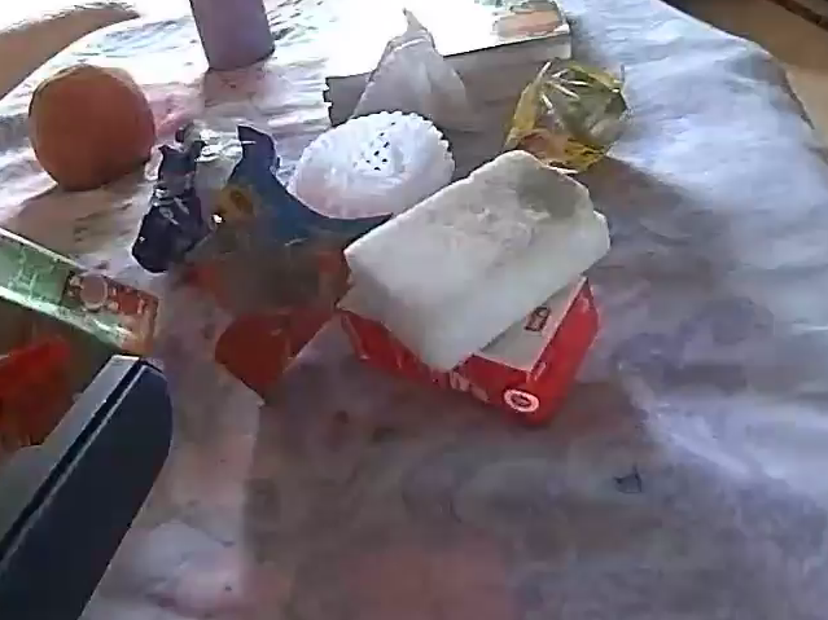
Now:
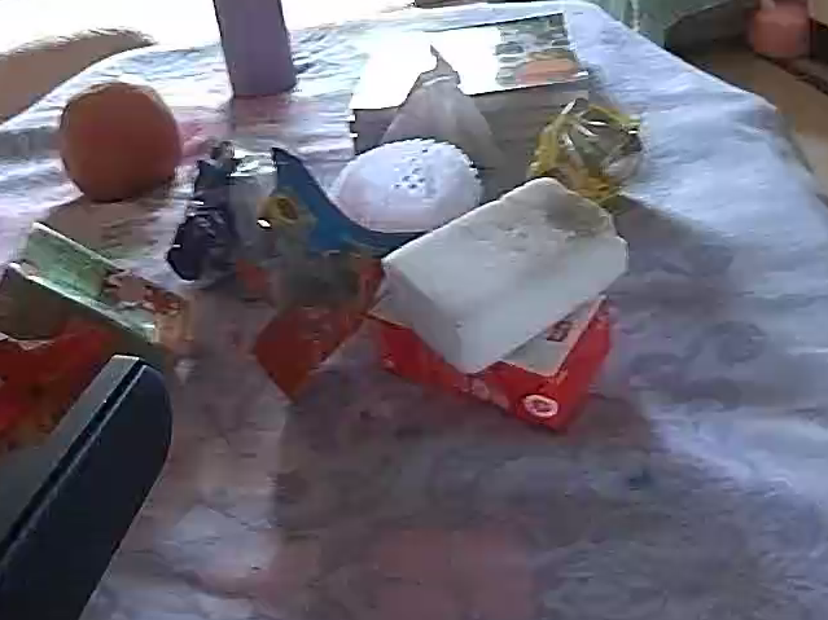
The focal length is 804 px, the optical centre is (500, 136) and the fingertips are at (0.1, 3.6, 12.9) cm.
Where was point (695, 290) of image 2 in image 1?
[686, 262]
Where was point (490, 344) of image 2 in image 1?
[462, 338]
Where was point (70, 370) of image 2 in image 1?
[35, 383]
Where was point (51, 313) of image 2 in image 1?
[10, 325]
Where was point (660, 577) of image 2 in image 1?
[649, 591]
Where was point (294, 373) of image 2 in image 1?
[264, 373]
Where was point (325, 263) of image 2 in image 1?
[287, 255]
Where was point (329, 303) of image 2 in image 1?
[293, 299]
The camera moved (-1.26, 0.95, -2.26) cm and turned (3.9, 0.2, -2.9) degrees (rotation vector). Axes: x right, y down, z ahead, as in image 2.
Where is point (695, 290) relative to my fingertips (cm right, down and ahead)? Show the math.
Match in image 1: (686, 262)
Lens distortion: small
Without the rotation = (686, 262) rotated by (-3.9, -0.2, 2.9) degrees = (677, 328)
Shift in y = 328 - 290 = 38 px
Pixels from centre = 328 - 136 = 192 px
Depth = (focal length * move down - pixels from centre * move ahead) / shift = (804 * 0.95 - 192 * (-2.26)) / 38 = (763.8 - (-433.92)) / 38 = 1197.72 / 38 = 31.5 cm
Right of the camera: about 7.9 cm
Down from the camera: about 6.3 cm
From the fingertips = (right, down, depth) - fingertips = (7.9, 6.3, 31.5) - (0.1, 3.6, 12.9) = (7.8, 2.7, 18.6) cm
Between the fingers? no
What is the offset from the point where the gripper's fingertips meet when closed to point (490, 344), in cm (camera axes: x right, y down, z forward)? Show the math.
Match in image 1: (462, 338)
Lens distortion: small
Without the rotation = (462, 338) rotated by (-3.9, -0.2, 2.9) degrees = (447, 395)
Shift in y = 395 - 344 = 51 px
Pixels from centre = 395 - 136 = 259 px
Depth = (focal length * move down - pixels from centre * move ahead) / shift = (804 * 0.95 - 259 * (-2.26)) / 51 = (763.8 - (-585.34)) / 51 = 1349.14 / 51 = 26.5 cm
Right of the camera = (x - centre x) * depth / focal length = (490 - 500) * 26.5 / 804 = -0.3 cm
Down from the camera = (y - centre y) * depth / focal length = (344 - 136) * 26.5 / 804 = 6.9 cm
From the fingertips = (right, down, depth) - fingertips = (-0.3, 6.9, 26.5) - (0.1, 3.6, 12.9) = (-0.4, 3.3, 13.6) cm
Between the fingers? no
